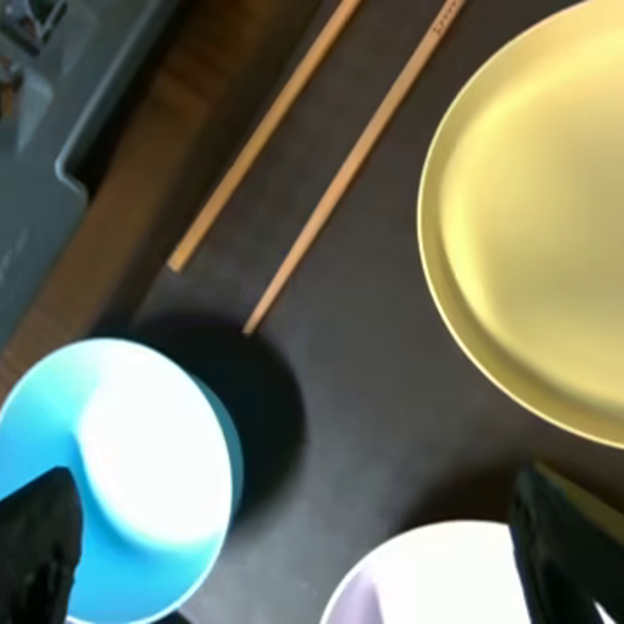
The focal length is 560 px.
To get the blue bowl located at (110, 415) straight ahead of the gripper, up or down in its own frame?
down
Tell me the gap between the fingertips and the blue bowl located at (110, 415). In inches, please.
about 8.3 inches
